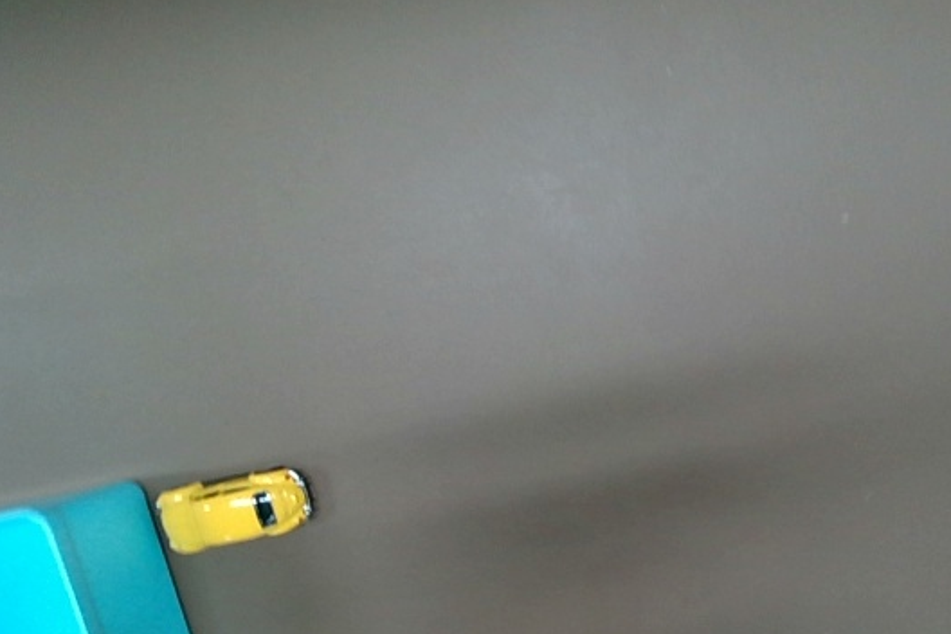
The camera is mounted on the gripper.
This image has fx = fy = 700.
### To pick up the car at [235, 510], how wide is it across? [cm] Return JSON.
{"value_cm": 4.4}

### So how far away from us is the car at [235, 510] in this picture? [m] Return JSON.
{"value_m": 0.489}

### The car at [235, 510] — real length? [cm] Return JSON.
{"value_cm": 10.9}

